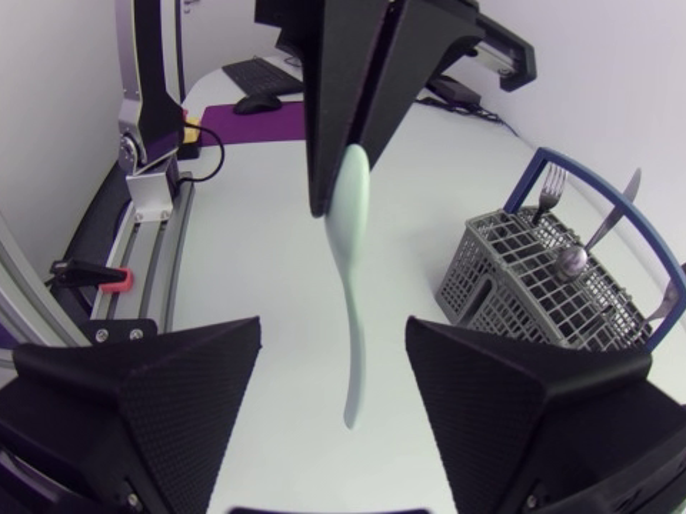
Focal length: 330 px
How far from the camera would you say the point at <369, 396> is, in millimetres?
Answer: Looks like 295mm.
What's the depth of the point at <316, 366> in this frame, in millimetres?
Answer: I'd say 312mm.
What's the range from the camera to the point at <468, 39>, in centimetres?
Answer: Approximately 8.7cm.
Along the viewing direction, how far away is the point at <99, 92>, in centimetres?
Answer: That's 138.6cm.
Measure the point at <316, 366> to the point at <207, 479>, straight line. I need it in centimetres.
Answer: Close to 24.6cm.
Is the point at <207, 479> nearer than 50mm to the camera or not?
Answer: no
